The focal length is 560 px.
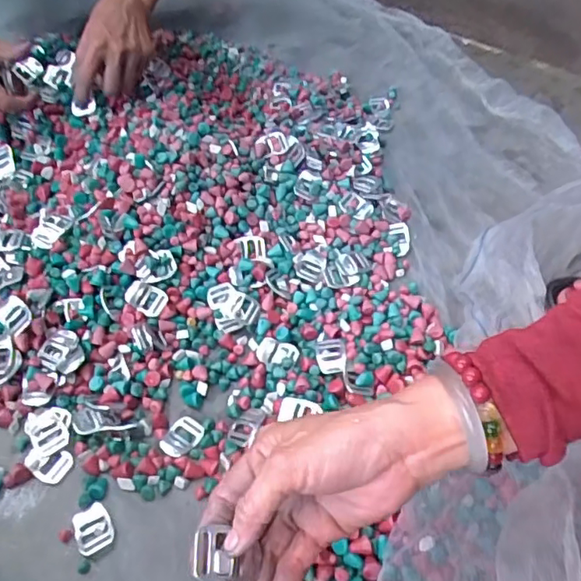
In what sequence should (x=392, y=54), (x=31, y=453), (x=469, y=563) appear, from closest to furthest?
(x=469, y=563) → (x=31, y=453) → (x=392, y=54)

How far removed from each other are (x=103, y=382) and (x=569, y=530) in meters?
0.389

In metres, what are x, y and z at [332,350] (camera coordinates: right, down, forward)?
(0.040, 0.058, 0.544)

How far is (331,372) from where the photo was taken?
53.2 centimetres

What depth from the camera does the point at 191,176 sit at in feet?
1.984

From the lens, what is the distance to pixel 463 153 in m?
0.765

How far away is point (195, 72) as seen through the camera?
749mm

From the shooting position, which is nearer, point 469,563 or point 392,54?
point 469,563

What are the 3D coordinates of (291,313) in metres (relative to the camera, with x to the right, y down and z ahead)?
(0.001, 0.024, 0.579)

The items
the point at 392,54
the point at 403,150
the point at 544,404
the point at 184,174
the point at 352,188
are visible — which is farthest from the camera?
the point at 392,54

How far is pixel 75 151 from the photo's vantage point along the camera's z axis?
2.123 ft

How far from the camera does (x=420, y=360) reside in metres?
0.527

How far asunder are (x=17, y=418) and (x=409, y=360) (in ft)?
1.185

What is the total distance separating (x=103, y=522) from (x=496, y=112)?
715 millimetres

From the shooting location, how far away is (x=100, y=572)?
0.428 meters

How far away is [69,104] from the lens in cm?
68.2

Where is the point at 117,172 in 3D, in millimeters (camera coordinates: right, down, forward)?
(-184, -126, 598)

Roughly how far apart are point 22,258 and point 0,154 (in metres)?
0.155

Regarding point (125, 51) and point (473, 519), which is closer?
point (473, 519)

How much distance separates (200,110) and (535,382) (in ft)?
1.740

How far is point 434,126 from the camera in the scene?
2.611 feet

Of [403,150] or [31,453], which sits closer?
[31,453]

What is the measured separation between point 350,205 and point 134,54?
29.5 cm
